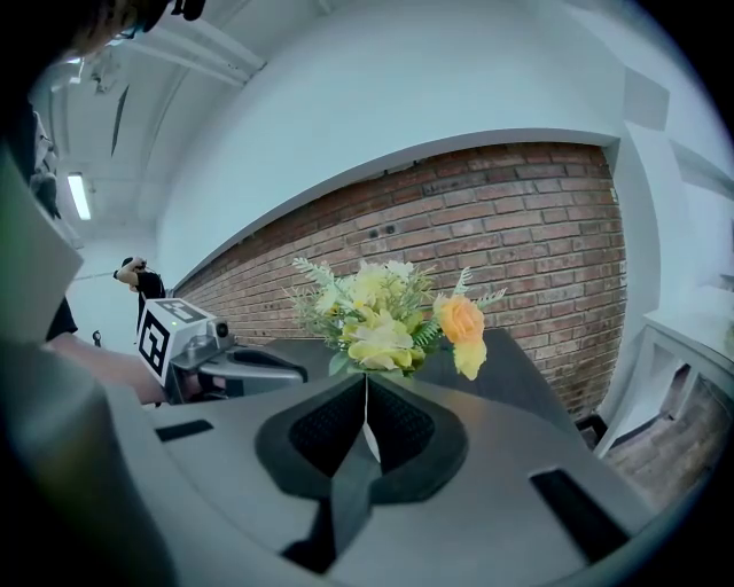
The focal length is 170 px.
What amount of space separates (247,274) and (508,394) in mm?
1410

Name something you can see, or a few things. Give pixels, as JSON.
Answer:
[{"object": "flowers", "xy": [385, 308]}]

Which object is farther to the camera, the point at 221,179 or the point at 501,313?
the point at 221,179

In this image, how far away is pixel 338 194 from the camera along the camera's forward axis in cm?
71.2

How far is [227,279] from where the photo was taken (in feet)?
3.84

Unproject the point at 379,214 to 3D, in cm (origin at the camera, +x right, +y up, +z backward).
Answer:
(5.0, 30.4, -66.7)

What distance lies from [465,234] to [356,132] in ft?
1.80

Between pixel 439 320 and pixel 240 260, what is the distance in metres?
1.36

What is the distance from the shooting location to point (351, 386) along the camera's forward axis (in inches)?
3.43

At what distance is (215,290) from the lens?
130.5cm

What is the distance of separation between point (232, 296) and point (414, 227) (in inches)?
55.38

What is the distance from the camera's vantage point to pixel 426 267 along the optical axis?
63.7cm

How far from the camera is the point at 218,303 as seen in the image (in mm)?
1311

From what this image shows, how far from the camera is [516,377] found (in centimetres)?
30.9

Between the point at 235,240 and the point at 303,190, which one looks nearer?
the point at 303,190

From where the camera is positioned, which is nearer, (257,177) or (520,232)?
(520,232)

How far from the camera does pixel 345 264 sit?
2.491 ft

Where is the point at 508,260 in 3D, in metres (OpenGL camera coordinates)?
(0.515, 0.105, -0.519)
